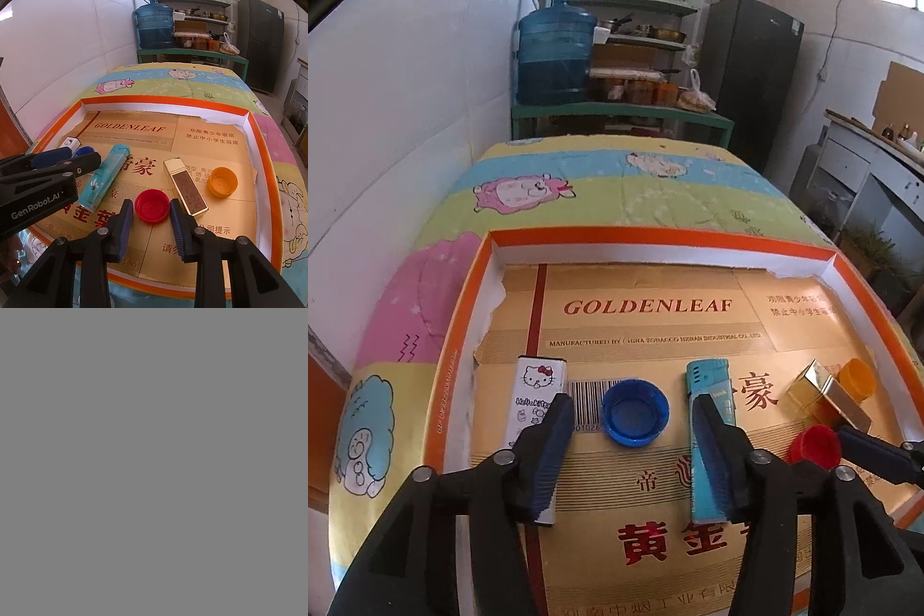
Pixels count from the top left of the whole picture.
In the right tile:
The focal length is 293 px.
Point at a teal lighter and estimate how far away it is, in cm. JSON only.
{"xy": [710, 380], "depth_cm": 14.1}
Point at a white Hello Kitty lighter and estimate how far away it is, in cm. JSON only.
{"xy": [533, 402], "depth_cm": 12.2}
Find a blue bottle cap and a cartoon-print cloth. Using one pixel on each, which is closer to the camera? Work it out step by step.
Blue bottle cap: at (635, 412), depth ~ 13.5 cm
Cartoon-print cloth: at (631, 189), depth ~ 31.1 cm
Compare the depths: 13.5 < 31.1
Closer: blue bottle cap
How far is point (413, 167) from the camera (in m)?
0.206
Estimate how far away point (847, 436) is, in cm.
11.9
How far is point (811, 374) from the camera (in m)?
0.145
